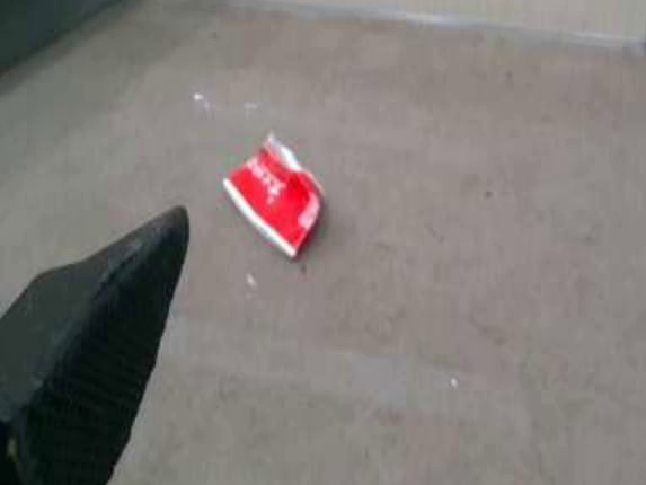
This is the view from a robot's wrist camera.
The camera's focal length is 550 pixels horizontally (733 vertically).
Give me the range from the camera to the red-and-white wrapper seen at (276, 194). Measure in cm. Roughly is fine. 77
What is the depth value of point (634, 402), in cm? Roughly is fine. 52
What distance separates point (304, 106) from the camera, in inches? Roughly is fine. 39
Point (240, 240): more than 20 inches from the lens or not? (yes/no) Yes
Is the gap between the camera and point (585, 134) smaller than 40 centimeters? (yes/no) No
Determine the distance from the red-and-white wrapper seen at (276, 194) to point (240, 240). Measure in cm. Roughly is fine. 7
